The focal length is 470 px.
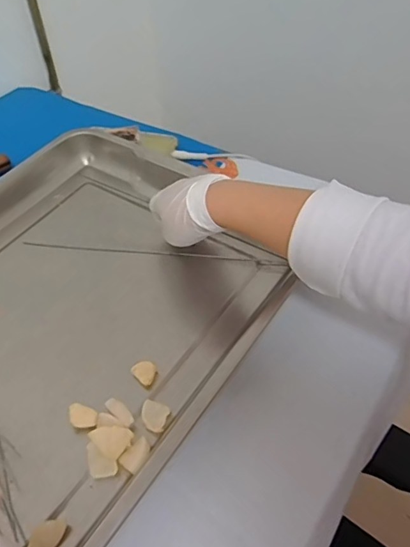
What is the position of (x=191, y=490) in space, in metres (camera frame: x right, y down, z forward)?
(-0.011, 0.169, 0.377)

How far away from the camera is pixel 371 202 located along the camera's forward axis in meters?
0.39

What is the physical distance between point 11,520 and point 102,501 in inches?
2.85

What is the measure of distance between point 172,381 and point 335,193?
222 mm

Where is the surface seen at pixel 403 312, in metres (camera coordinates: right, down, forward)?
(0.151, 0.029, 0.381)

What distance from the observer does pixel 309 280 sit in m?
0.43

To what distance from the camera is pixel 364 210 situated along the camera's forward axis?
0.38m

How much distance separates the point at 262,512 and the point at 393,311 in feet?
0.61

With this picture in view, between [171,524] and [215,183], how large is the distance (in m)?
0.28

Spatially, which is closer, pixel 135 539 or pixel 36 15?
pixel 135 539

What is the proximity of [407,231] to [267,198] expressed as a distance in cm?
11.3

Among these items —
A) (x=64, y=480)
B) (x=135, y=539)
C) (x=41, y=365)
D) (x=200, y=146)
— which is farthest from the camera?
(x=200, y=146)

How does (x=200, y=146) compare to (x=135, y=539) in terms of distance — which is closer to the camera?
(x=135, y=539)

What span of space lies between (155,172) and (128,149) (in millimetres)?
57

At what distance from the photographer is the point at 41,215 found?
610mm

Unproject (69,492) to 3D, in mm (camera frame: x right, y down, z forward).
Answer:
(-112, 179, 384)

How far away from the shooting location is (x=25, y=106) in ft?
2.82

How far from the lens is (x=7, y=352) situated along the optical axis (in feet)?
1.54

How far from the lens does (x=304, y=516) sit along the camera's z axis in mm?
376

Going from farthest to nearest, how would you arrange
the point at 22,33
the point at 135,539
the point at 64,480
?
1. the point at 22,33
2. the point at 64,480
3. the point at 135,539

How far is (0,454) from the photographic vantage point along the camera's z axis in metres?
0.41

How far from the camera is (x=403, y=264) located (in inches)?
14.17
